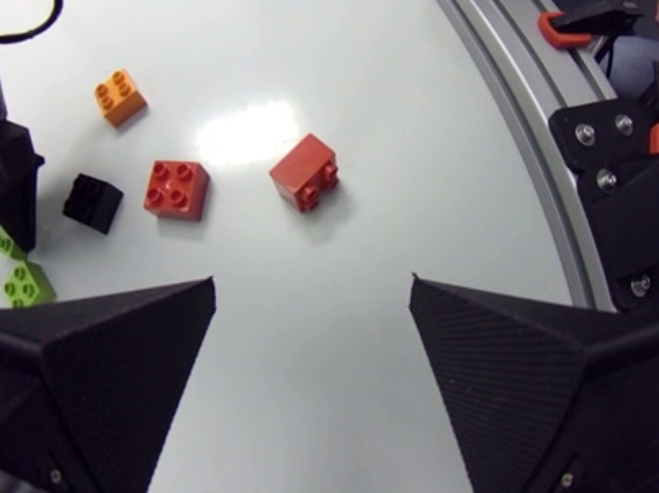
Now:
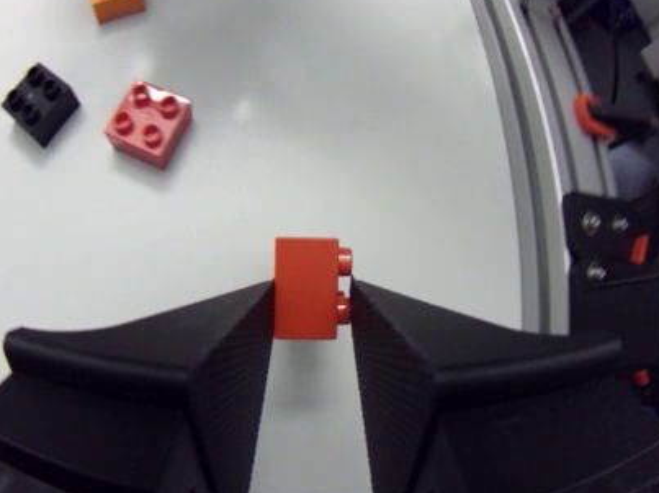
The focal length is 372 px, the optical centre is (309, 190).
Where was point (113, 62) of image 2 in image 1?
[134, 154]
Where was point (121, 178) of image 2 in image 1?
[168, 239]
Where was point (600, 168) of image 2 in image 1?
[589, 77]
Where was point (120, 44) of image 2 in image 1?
[135, 138]
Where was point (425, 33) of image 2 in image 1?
[382, 24]
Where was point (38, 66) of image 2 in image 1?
[80, 176]
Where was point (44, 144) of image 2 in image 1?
[106, 232]
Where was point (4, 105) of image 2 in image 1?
[65, 212]
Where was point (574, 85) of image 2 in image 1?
[536, 7]
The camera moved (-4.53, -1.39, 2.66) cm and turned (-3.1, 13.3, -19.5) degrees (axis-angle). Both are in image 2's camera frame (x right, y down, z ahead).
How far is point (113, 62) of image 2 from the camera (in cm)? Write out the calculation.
Match in image 1: (134, 154)
Lens distortion: too large to triangulate
Depth by eye ≈ 17.8 cm
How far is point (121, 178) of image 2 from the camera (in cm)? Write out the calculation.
Match in image 1: (168, 239)
Lens distortion: too large to triangulate
Depth by eye ≈ 16.3 cm
